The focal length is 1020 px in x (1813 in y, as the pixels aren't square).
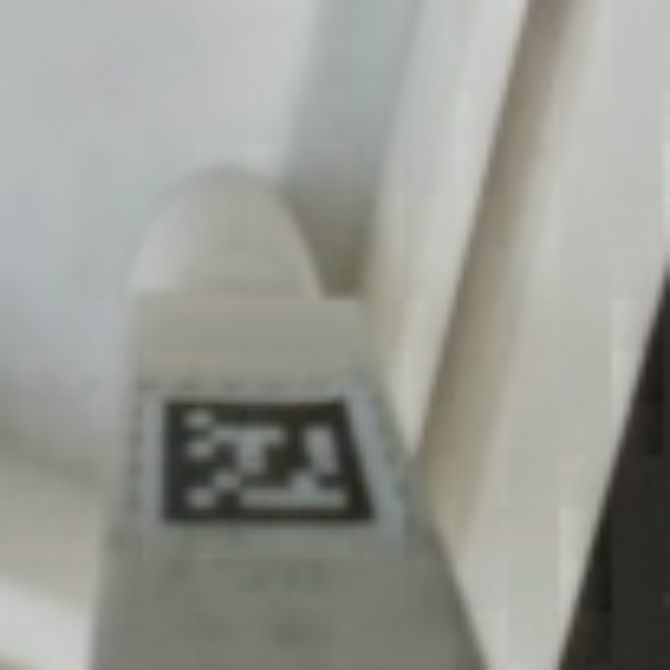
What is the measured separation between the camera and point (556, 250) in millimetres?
147

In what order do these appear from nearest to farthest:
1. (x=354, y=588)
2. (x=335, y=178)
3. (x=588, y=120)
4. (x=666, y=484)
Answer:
1. (x=354, y=588)
2. (x=588, y=120)
3. (x=335, y=178)
4. (x=666, y=484)

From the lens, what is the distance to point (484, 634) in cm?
15.7

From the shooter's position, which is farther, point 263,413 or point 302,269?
point 302,269

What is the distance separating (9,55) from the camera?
153mm

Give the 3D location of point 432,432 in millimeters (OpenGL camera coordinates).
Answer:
(14, -8, -151)

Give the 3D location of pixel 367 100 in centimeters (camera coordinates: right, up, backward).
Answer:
(0.5, 2.1, -16.4)

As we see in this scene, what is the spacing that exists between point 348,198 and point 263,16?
0.070 feet

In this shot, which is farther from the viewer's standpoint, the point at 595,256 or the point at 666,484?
the point at 666,484

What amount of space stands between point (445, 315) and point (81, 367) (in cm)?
5.9

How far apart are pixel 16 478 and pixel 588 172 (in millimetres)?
91

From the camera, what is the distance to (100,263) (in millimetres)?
161

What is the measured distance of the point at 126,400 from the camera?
110 millimetres

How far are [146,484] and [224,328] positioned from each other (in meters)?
0.03

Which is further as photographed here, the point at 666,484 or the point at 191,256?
the point at 666,484

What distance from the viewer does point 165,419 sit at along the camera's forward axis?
10.7 cm

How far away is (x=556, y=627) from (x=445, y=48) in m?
0.05

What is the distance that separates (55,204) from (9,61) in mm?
13

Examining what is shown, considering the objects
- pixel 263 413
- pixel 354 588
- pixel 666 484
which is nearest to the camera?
pixel 354 588

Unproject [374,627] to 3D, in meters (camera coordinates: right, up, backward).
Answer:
(0.003, -0.013, -0.081)

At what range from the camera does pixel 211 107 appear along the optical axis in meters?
0.16

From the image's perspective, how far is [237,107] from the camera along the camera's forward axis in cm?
16.1

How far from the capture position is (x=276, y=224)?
0.16 meters
